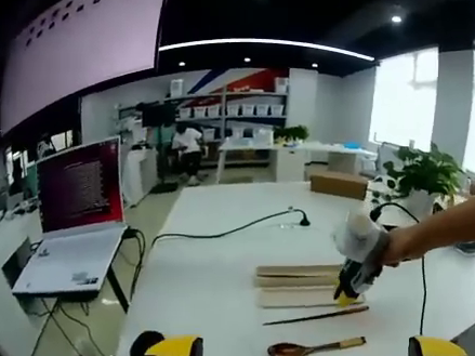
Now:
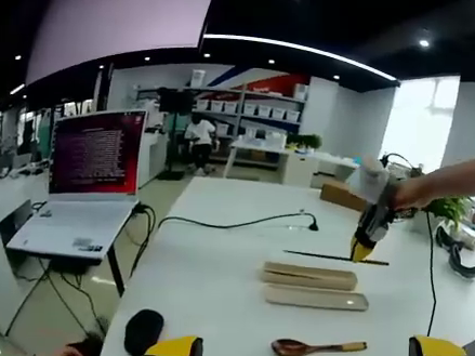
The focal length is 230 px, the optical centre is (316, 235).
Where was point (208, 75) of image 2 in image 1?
[186, 82]
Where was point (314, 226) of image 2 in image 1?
[305, 221]
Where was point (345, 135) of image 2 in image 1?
[332, 121]
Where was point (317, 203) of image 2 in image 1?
[307, 196]
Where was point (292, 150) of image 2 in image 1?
[281, 145]
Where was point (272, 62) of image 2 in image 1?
[247, 60]
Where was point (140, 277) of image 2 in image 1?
[139, 299]
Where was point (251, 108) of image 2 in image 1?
[235, 109]
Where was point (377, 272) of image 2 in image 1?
hidden
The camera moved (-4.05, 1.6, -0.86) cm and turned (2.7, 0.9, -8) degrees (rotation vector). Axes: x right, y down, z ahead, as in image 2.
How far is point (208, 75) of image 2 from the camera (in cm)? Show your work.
Same point in image 1: (186, 82)
Lens distortion: too large to triangulate
Depth ≈ 440.7 cm
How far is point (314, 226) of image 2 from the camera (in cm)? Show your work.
Same point in image 1: (305, 221)
Lens distortion: small
With the camera's turn undone = (305, 221) rotated by (-2.7, -0.9, 8) degrees = (303, 230)
Parallax in x = 303 − 314 = -11 px
Pixels from centre = 303 − 316 = -13 px
Depth = (focal length × move right − pixels from centre × move ahead) ÷ parallax = (230 × (-4.05) − (-13) × (-0.86)) ÷ (-11) = (-931.5 − 11.18) ÷ (-11) = -942.68 ÷ (-11) = 85.7 cm
